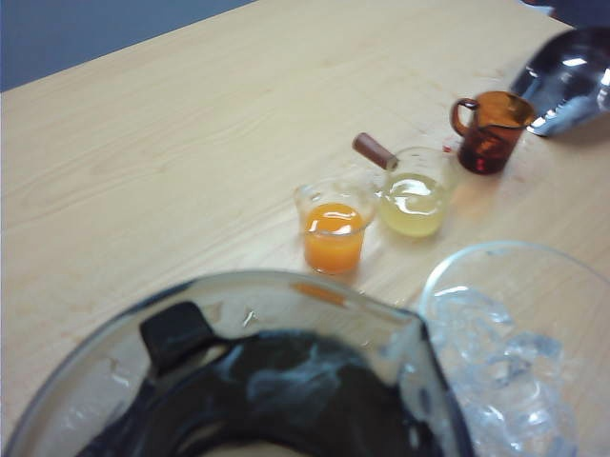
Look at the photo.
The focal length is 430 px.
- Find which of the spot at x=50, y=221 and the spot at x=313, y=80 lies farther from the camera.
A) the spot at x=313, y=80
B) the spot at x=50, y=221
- A) the spot at x=313, y=80
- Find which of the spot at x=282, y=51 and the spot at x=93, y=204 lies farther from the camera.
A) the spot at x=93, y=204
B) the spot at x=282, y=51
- B) the spot at x=282, y=51
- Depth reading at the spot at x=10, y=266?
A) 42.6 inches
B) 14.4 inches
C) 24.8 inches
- B) 14.4 inches
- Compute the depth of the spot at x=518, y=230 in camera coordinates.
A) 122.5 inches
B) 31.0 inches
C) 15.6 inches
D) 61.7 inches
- C) 15.6 inches
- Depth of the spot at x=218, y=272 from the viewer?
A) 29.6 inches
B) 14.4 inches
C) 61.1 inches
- B) 14.4 inches
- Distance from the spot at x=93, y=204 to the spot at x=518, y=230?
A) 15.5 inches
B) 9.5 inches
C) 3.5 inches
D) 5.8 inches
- A) 15.5 inches
